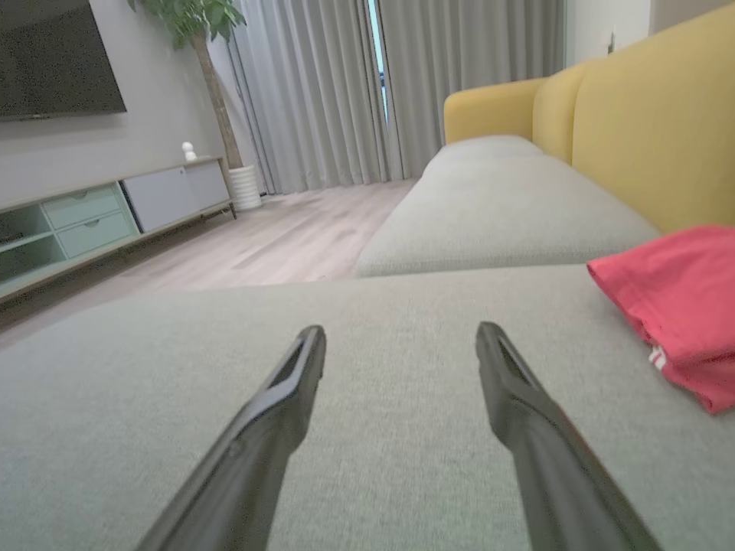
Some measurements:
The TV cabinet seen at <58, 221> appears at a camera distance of 1902 millimetres.
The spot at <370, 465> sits 214 millimetres from the camera.
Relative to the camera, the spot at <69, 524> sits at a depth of 221 millimetres.
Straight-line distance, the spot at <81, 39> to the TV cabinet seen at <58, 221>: 1190 millimetres.
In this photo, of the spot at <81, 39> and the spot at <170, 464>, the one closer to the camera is the spot at <170, 464>.
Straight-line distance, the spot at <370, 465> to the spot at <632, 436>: 151 millimetres.
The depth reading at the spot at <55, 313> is 1774 millimetres.
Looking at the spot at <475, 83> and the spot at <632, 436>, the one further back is the spot at <475, 83>.
